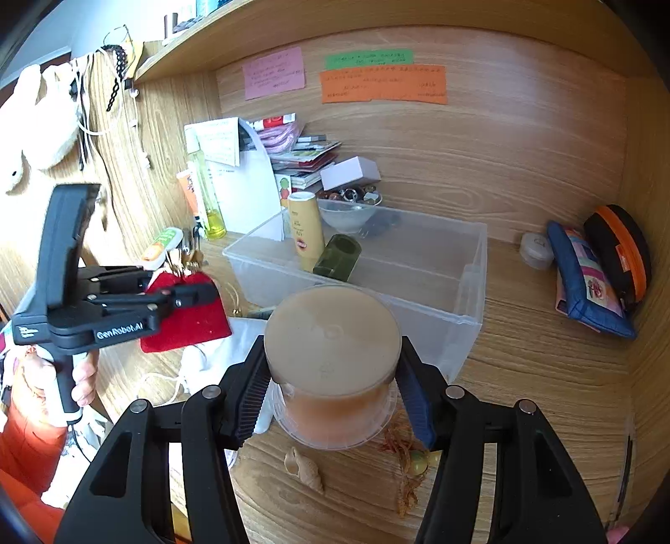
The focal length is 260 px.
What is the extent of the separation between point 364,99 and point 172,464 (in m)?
0.520

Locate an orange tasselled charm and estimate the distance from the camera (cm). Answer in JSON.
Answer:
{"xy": [406, 460], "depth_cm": 14.8}

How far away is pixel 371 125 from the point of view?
365mm

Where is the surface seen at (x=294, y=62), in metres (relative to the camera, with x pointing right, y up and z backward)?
(-0.064, 0.384, -0.337)

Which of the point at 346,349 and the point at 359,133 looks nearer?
the point at 346,349

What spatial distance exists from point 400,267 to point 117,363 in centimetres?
39.4

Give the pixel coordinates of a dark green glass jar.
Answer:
(337, 257)

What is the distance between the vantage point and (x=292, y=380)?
0.274ft

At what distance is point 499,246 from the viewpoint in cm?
35.5

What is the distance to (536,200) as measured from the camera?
0.295 m

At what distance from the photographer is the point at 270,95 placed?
39.9cm

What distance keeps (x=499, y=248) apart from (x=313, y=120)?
38.5 cm

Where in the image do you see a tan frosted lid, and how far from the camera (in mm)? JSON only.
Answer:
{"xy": [333, 360], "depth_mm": 89}

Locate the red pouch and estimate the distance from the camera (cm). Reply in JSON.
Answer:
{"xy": [188, 322], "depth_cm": 19.3}

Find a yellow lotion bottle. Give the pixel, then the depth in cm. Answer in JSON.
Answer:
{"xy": [305, 230], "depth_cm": 29.5}

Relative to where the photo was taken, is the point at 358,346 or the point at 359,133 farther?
the point at 359,133

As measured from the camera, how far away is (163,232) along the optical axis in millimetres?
423

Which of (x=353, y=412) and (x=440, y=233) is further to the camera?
(x=440, y=233)

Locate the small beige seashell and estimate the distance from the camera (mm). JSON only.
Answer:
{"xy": [305, 468], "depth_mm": 142}

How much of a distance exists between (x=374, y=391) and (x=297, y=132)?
40.5 cm

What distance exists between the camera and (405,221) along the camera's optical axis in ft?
1.002

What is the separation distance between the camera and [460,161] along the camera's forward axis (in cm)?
33.1

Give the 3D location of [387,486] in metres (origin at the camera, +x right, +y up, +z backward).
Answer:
(0.040, -0.146, -0.135)
